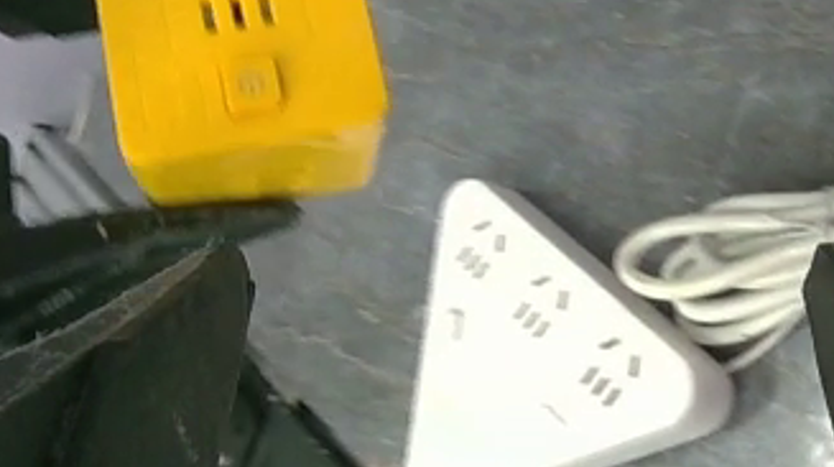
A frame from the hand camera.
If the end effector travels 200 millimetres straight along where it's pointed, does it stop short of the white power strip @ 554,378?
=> No.
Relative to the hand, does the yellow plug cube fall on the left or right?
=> Left.
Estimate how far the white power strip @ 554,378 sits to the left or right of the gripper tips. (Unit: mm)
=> Right: 8 millimetres.
